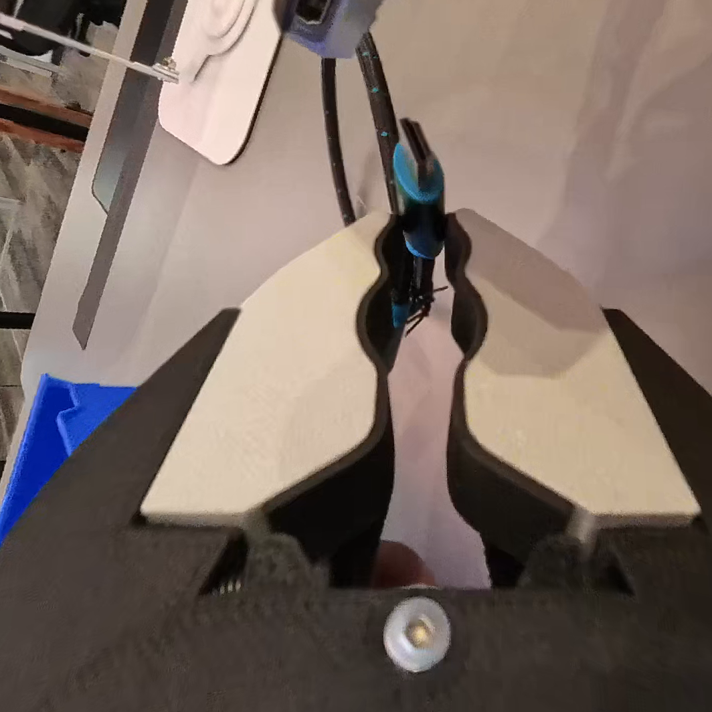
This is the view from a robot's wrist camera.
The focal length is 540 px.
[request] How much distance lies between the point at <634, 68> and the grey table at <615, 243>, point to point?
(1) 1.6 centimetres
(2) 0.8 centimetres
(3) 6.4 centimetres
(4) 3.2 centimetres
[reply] (3)
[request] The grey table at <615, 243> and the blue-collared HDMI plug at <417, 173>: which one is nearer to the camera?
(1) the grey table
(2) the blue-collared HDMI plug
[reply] (2)
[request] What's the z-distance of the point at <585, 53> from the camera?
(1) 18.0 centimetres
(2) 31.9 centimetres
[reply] (1)
